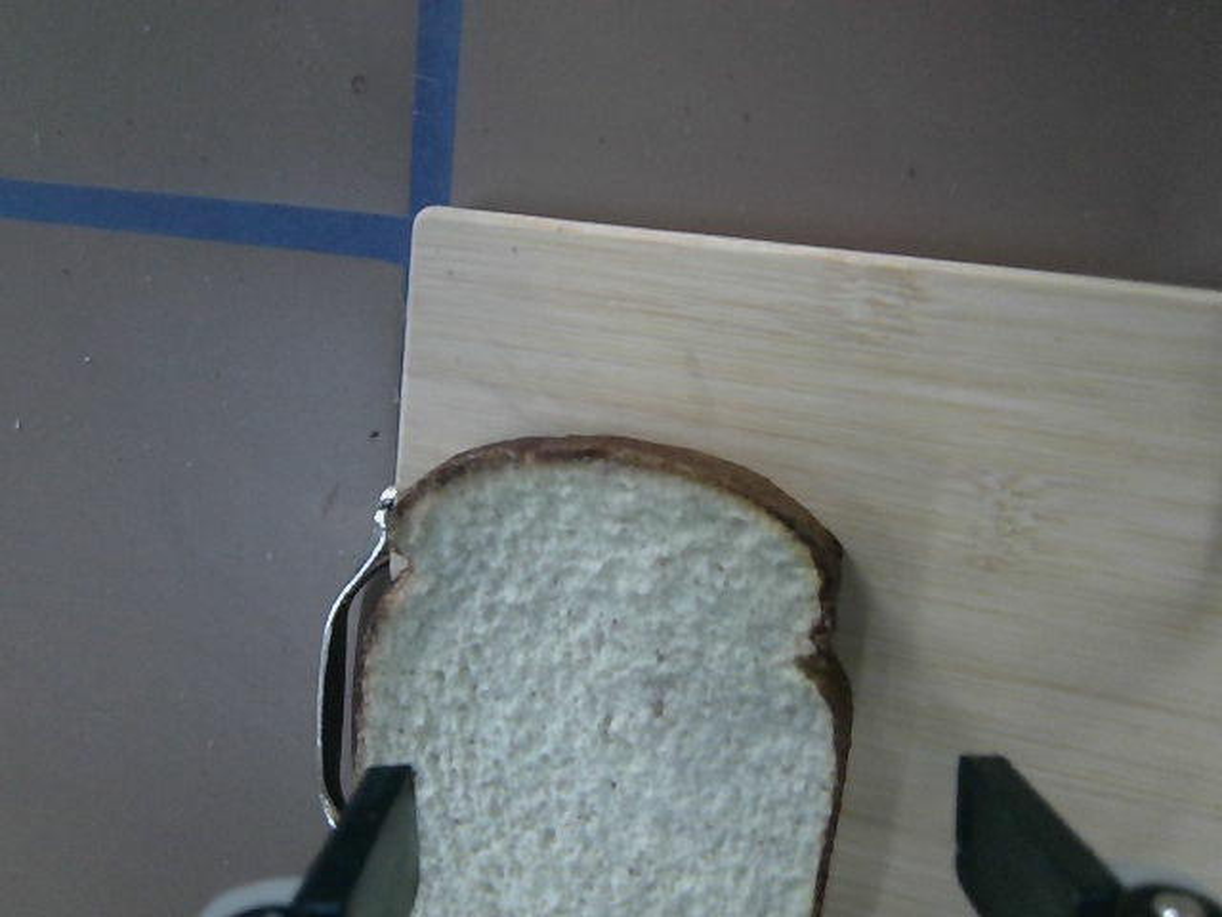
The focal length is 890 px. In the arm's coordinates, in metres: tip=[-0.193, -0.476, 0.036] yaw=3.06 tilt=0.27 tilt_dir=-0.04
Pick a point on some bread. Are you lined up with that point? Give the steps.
Bread: at (600, 669)
Going straight down, the gripper lands at: (692, 749)
Error right in the image ≈ -0.018 m
Error up in the image ≈ 0.015 m
Image right, in the arm's axes = (cos(yaw), sin(yaw)) = (cos(3.06), sin(3.06)) = (-0.997, 0.082)
Image up, in the arm's axes = (-sin(yaw), cos(yaw)) = (-0.082, -0.997)
Move = error right × image right + error up × image up = -0.018 × (-0.997, 0.082) + 0.015 × (-0.082, -0.997) = (0.017, -0.016) m
Target = tip + move = (-0.193, -0.476) + (0.017, -0.016) = (-0.176, -0.492) m
Distance to move = √(0.017² + (-0.016)²) = 0.023 m
Lined up (within 0.02 m)? 0.023 ≥ 0.02, so no
